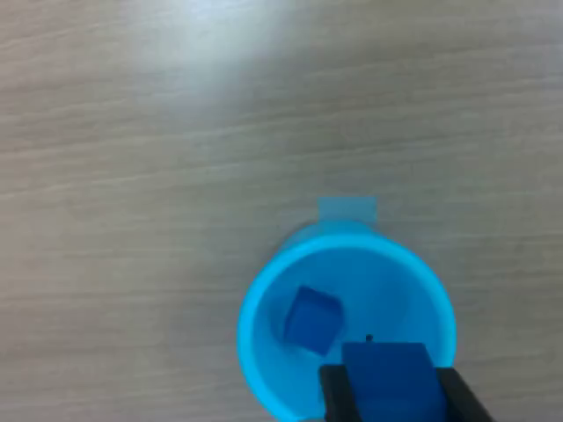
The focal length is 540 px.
<question>How far away from the viewer does the point at (104, 257) sit?
(A) 454 mm
(B) 911 mm
(C) 320 mm
(D) 643 mm</question>
<answer>C</answer>
<question>Say the depth of the point at (303, 73).
(A) 297 mm
(B) 604 mm</question>
<answer>A</answer>
<question>distance camera the point at (164, 231)
(A) 316 mm
(B) 1043 mm
(C) 574 mm
(D) 1894 mm</question>
<answer>A</answer>
<question>What distance is there between the point at (506, 234) and the point at (334, 258)?
(A) 930 mm
(B) 208 mm
(C) 98 mm
(D) 440 mm</question>
<answer>C</answer>
<question>please estimate depth for the point at (334, 258)
(A) 611 mm
(B) 308 mm</question>
<answer>B</answer>
<question>Between the point at (112, 351) and the point at (303, 73), what's the distance?
(A) 202 mm
(B) 308 mm</question>
<answer>A</answer>
